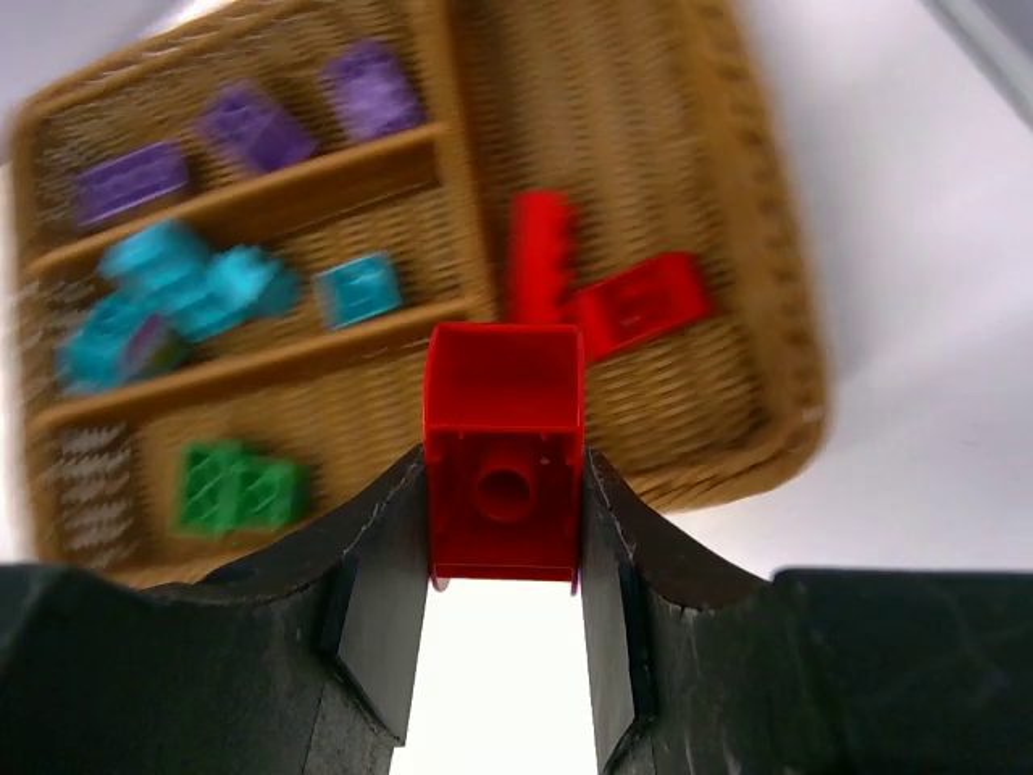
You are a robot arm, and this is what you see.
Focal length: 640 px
the on-screen vertical direction for getting the red lego @ [504, 383] to the wicker tray @ [578, 97] is up
toward the red lego @ [504, 383], the camera-relative depth direction for the wicker tray @ [578, 97]: closer
